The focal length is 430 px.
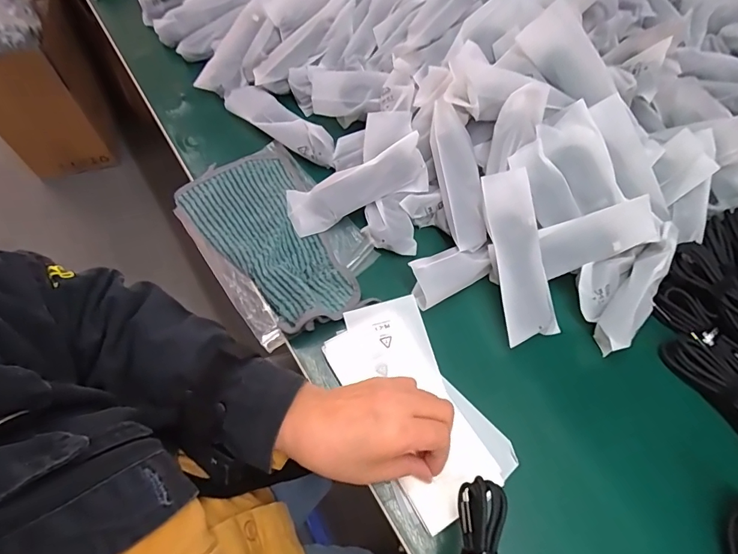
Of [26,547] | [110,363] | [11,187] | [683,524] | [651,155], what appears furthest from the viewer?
[11,187]

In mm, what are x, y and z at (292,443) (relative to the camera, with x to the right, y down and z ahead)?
(-55, 118, 307)

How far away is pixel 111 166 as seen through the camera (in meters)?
1.416

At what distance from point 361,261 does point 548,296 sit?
0.183m

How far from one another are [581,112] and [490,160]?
95 mm

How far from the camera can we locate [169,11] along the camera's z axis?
0.564m

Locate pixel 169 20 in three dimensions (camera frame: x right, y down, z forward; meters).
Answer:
(-0.256, -0.327, 0.554)

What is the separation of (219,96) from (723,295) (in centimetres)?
58.3

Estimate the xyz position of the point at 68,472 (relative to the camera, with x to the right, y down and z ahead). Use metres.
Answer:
(-0.123, 0.080, 0.177)

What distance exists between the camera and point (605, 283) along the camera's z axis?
1.366 feet

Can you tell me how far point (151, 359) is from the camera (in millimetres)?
301

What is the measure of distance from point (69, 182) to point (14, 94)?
0.331 m

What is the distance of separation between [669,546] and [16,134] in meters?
1.731

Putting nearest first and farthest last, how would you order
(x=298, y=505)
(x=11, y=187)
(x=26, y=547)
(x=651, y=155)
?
(x=26, y=547) → (x=651, y=155) → (x=298, y=505) → (x=11, y=187)

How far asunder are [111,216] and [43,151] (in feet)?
0.924

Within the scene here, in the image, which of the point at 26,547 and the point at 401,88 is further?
the point at 401,88

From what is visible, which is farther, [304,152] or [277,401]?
[304,152]

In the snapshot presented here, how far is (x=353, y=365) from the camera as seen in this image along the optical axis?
38.5cm

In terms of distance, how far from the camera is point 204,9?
0.575m

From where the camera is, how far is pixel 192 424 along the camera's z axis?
321mm

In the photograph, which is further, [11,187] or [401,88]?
[11,187]

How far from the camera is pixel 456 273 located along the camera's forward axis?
41.7 centimetres

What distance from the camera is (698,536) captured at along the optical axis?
0.337m
